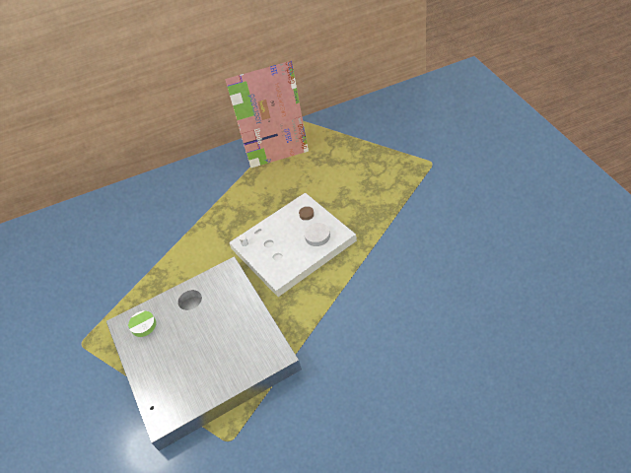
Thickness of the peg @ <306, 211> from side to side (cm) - 2.3 cm
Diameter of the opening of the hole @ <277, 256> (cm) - 1.5 cm
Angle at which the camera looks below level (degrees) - 49 degrees
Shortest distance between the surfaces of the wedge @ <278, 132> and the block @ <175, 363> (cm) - 22.0 cm
